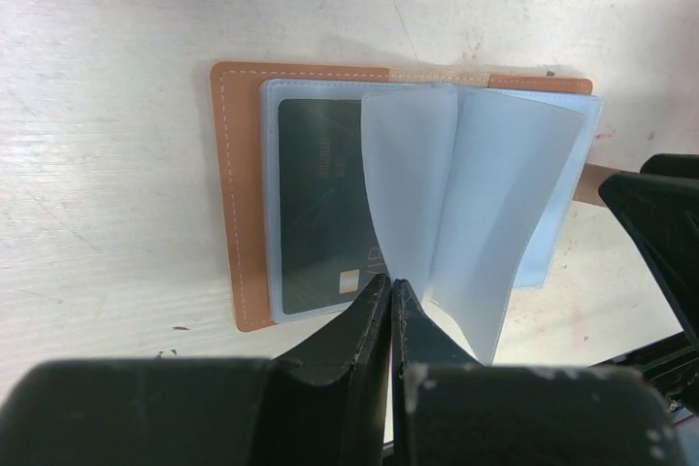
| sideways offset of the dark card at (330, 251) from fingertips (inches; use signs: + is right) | -1.0 |
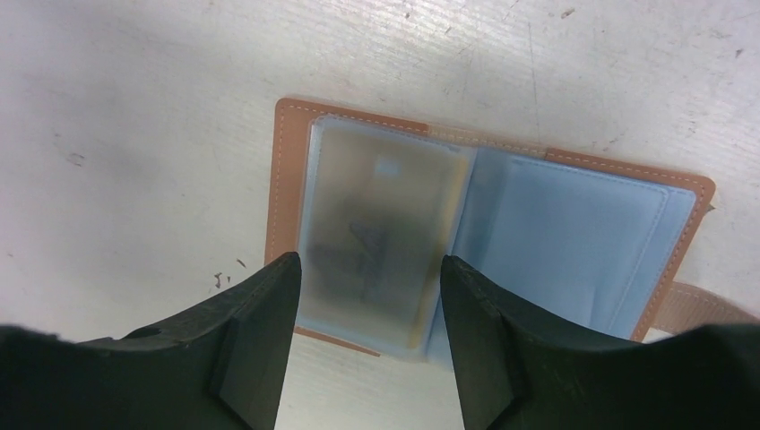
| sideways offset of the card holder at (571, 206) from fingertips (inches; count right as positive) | +2.8 |
